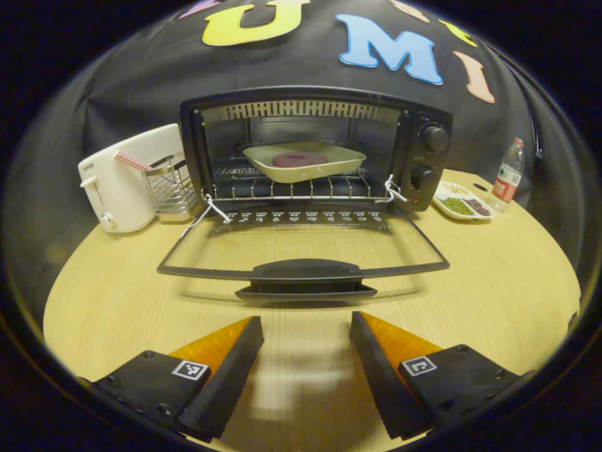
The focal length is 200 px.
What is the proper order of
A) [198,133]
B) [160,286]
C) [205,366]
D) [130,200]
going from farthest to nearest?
[130,200], [198,133], [160,286], [205,366]

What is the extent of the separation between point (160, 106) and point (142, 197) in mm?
385

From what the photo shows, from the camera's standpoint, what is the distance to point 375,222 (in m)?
0.276

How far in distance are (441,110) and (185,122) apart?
32.1 centimetres

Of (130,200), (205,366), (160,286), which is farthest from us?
(130,200)

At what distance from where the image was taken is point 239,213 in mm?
279

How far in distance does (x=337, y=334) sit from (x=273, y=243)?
0.144 metres

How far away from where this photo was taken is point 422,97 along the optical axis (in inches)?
15.55

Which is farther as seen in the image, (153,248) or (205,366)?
(153,248)

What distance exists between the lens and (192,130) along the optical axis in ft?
0.640

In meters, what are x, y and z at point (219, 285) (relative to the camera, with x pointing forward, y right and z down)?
(0.187, -0.085, 0.070)

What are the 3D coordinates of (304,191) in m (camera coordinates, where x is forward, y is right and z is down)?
(0.278, 0.005, -0.056)

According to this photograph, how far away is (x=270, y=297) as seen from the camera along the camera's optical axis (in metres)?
0.149

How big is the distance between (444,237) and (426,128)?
0.180 meters

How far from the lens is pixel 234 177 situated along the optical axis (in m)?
0.315

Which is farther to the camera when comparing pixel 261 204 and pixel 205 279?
pixel 261 204

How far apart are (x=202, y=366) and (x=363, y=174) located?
0.347m

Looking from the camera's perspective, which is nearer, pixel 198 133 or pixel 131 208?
pixel 198 133

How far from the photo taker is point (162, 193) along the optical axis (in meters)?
0.262

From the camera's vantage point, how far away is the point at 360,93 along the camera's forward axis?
0.168 m

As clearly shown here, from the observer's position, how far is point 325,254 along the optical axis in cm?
22.7

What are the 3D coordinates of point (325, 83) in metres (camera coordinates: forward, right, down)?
(0.388, 0.062, -0.416)

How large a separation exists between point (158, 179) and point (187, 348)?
28.4cm
